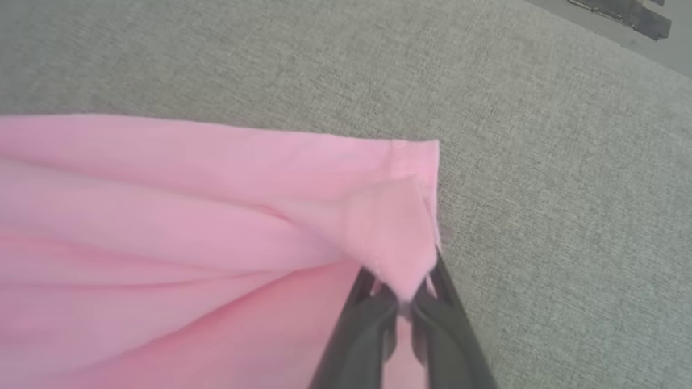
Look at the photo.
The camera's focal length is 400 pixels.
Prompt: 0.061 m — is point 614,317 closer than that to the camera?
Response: no

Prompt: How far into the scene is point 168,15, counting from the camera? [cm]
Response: Approximately 18.1 cm.

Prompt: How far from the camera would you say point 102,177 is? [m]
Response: Roughly 0.146 m from the viewpoint.

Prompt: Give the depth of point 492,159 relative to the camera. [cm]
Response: Somewhere near 16.2 cm.

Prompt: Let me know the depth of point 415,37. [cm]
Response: Roughly 18.2 cm from the viewpoint.

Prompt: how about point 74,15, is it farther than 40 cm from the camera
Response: no

